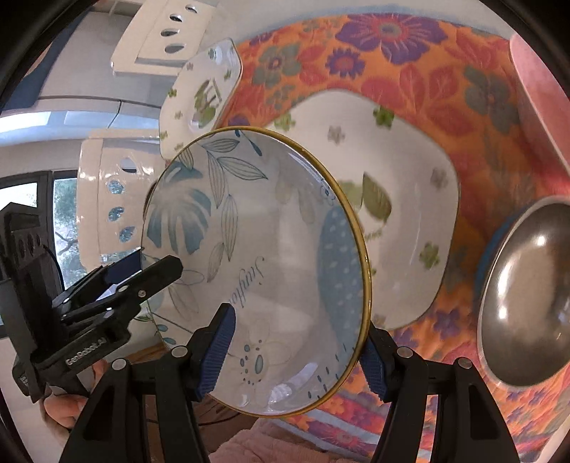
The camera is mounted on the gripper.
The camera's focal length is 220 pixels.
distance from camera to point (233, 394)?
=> Around 13.7 cm.
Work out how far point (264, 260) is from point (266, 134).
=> Around 7.6 cm.
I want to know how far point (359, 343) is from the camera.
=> Around 8.7 cm.
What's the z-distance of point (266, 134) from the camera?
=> Around 10.2 cm.
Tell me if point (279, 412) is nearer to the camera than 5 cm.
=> No.
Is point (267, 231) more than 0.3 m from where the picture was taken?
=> No.
